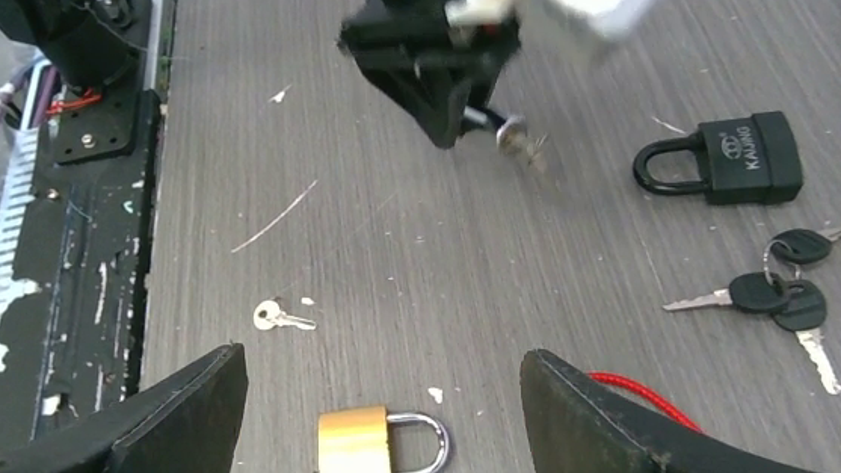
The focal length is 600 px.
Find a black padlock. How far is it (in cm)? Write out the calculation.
Position in the image: (749, 160)
Endpoints: (709, 123), (723, 204)
Size in the image = √((723 − 709)² + (204 − 123)²) = 82 px
True size ≈ 5.2 cm
Depth = focal length × true size / size in the image = 600 × 5.2 / 82 = 38.0 cm
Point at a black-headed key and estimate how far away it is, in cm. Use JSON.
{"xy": [802, 319], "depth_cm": 31.8}
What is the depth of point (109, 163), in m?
0.48
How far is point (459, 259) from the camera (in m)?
0.38
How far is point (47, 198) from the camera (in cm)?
47.1
